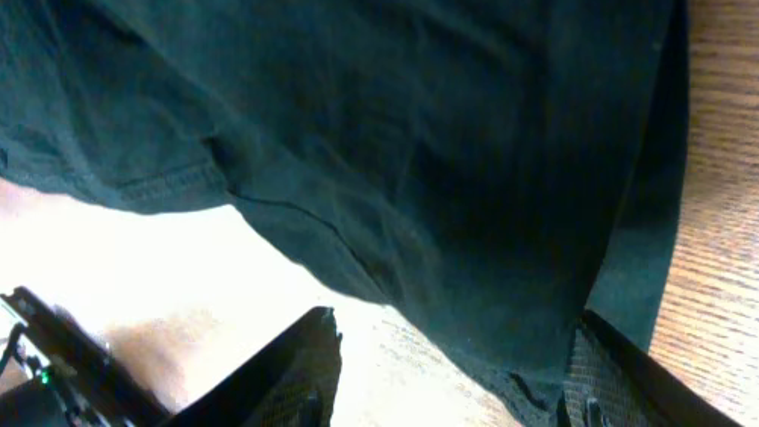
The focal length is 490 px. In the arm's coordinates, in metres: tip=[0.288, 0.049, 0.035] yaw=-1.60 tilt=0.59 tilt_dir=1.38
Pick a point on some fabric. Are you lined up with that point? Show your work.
Fabric: at (349, 56)
Where the gripper would land: (527, 254)
Gap right in the picture ≈ -0.055 m
Gap up in the picture ≈ 0.044 m
Picture right, in the arm's axes = (cos(yaw), sin(yaw)) = (cos(-1.60), sin(-1.60)) = (-0.029, -1.000)
Picture up, in the arm's axes = (-sin(yaw), cos(yaw)) = (1.000, -0.029)
Move = gap right * picture right + gap up * picture up = -0.055 * (-0.029, -1.000) + 0.044 * (1.000, -0.029) = (0.046, 0.054) m
Target = tip + move = (0.288, 0.049) + (0.046, 0.054) = (0.334, 0.103) m
Distance to move = sqrt(0.046^2 + 0.054^2) = 0.071 m
Lined up (within 0.02 m)? 0.071 >= 0.02, so no
